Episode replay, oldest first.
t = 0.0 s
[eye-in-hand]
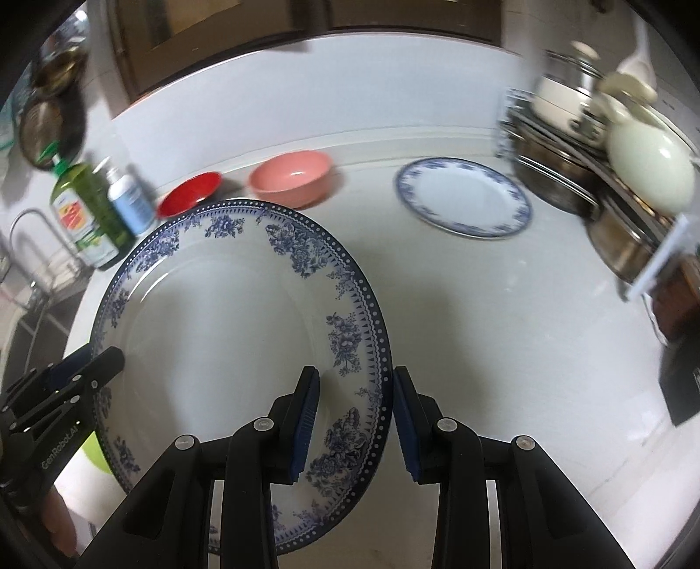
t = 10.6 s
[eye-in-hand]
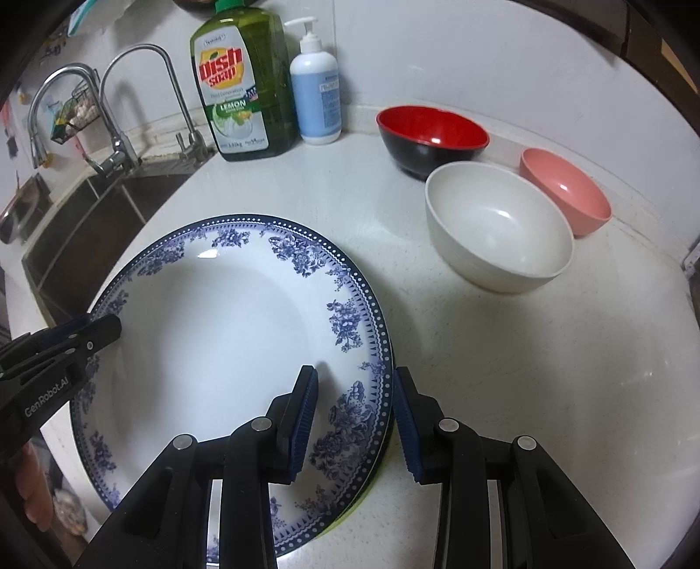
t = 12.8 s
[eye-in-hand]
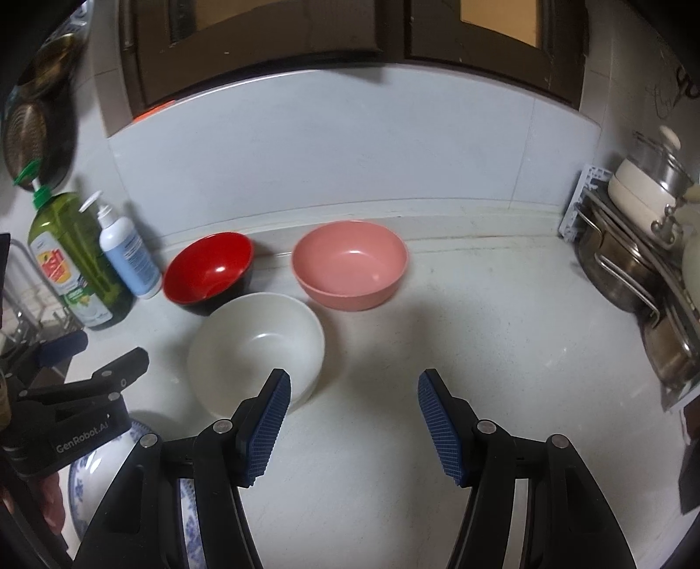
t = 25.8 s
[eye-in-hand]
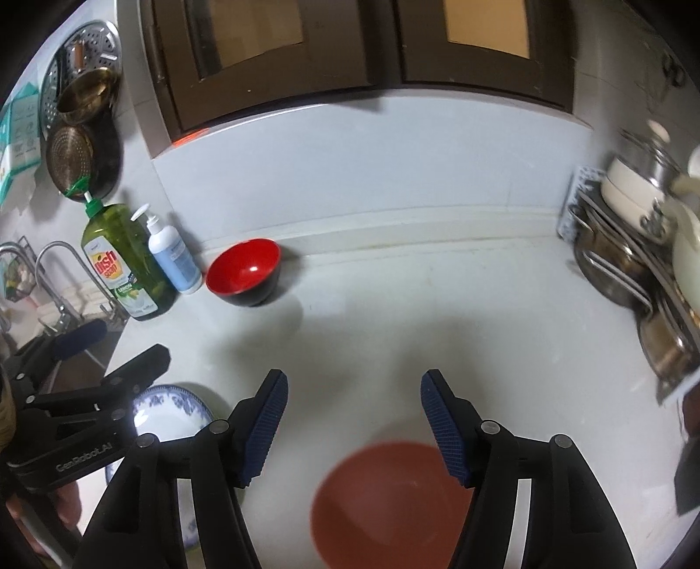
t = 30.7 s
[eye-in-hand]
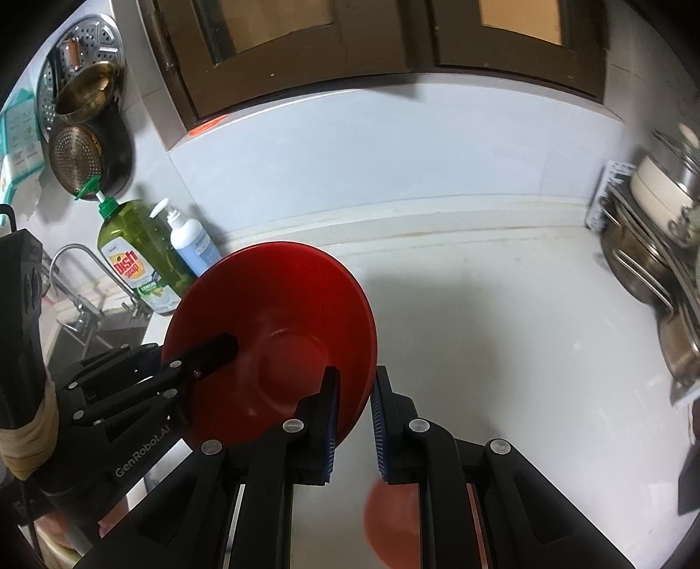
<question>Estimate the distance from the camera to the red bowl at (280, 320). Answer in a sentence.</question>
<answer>The range from the camera to the red bowl at (280, 320) is 16.2 cm.</answer>
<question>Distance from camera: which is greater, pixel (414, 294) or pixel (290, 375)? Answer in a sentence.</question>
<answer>Comparing pixel (414, 294) with pixel (290, 375), the object at greater depth is pixel (414, 294).</answer>
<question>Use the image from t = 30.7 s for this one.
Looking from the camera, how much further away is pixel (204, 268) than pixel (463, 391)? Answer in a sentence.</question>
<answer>Along the optical axis, pixel (204, 268) lies beyond pixel (463, 391) by 12.5 cm.</answer>
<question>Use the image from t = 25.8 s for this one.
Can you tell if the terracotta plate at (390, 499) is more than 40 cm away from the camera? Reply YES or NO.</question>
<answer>NO</answer>
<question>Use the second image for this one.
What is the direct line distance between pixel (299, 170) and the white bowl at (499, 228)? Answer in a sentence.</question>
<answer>As the crow flies, pixel (299, 170) to the white bowl at (499, 228) is 22.5 cm.</answer>
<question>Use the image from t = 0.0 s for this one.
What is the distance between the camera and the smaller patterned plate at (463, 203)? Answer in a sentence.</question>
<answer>The smaller patterned plate at (463, 203) is at a depth of 35.2 cm.</answer>
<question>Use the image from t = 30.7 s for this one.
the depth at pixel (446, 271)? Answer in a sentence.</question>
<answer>From where the picture was taken, pixel (446, 271) is about 36.8 cm away.</answer>
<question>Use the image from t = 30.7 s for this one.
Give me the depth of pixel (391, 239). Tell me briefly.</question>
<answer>Pixel (391, 239) is at a depth of 42.3 cm.</answer>
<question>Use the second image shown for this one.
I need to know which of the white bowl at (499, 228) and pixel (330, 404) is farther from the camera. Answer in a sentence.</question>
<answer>Between the white bowl at (499, 228) and pixel (330, 404), the object deeper in the scene is the white bowl at (499, 228).</answer>
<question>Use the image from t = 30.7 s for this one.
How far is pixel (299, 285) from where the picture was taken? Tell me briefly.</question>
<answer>Pixel (299, 285) sits 14.5 cm from the camera.</answer>
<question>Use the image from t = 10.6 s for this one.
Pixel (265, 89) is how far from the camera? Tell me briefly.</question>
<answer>The camera depth at pixel (265, 89) is 22.2 cm.</answer>
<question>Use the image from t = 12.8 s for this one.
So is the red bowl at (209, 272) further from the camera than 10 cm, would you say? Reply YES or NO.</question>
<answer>YES</answer>
